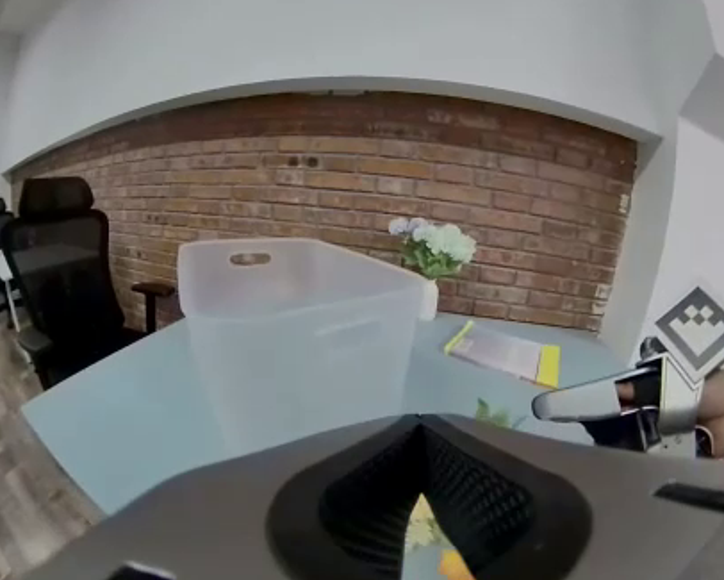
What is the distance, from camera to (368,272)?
1.309 feet

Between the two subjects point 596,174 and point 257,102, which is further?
point 257,102

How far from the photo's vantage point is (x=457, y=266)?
0.668m

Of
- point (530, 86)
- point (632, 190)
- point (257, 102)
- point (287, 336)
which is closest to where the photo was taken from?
point (287, 336)

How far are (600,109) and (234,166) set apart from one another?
3.837 feet

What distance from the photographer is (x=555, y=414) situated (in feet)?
0.612

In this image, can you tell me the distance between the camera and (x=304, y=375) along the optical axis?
22.6cm

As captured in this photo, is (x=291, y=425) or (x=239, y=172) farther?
(x=239, y=172)

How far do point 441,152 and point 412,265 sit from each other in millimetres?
348

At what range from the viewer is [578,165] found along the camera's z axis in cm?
60.0

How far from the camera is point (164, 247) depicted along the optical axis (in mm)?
1087

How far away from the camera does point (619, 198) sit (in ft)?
1.908

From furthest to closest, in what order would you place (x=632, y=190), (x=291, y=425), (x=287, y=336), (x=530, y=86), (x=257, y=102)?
1. (x=257, y=102)
2. (x=632, y=190)
3. (x=530, y=86)
4. (x=291, y=425)
5. (x=287, y=336)

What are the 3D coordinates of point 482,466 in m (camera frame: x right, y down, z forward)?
(0.031, 0.049, 0.061)

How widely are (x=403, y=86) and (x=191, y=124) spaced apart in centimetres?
85.7

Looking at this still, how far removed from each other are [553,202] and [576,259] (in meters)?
0.199

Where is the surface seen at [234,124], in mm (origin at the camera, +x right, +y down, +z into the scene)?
(-483, -593, 863)

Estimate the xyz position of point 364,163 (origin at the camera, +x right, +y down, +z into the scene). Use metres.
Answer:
(0.000, -0.390, 0.781)

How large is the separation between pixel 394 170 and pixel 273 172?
41.7cm

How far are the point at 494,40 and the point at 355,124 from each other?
0.466 meters

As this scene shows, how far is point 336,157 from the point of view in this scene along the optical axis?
800mm

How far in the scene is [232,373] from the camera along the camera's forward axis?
198 millimetres

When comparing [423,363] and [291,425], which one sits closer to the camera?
[291,425]
